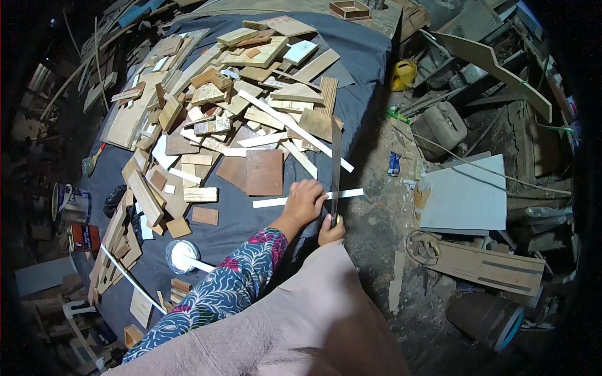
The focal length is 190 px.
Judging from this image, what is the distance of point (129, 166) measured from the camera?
0.50m

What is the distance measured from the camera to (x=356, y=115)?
500mm

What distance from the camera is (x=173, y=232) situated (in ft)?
1.53

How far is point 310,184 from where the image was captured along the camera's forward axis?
43.7 centimetres

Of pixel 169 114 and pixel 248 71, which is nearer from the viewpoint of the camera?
pixel 169 114

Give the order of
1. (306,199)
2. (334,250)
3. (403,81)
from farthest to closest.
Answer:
1. (403,81)
2. (334,250)
3. (306,199)

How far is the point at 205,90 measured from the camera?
463 millimetres

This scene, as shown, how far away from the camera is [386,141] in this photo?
123.1 centimetres

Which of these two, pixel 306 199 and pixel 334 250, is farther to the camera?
pixel 334 250

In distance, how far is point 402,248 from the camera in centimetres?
110.6

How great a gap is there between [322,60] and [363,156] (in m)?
0.84

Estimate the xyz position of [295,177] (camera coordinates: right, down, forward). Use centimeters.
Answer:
(0.5, -3.0, 47.5)

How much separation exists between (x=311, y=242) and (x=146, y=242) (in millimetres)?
536

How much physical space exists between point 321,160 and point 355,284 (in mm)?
308

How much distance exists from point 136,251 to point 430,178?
1587mm

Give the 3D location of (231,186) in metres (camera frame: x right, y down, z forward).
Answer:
(-0.163, -0.008, 0.487)

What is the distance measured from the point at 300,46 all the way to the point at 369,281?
1.31m

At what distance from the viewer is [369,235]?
3.752ft

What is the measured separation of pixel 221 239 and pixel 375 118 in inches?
49.54

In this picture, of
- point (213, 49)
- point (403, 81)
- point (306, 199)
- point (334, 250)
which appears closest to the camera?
point (306, 199)

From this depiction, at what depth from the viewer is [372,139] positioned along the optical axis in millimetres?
1240

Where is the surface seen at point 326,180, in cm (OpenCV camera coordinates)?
(8.1, -2.3, 47.2)

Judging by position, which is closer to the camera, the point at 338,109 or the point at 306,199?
the point at 306,199
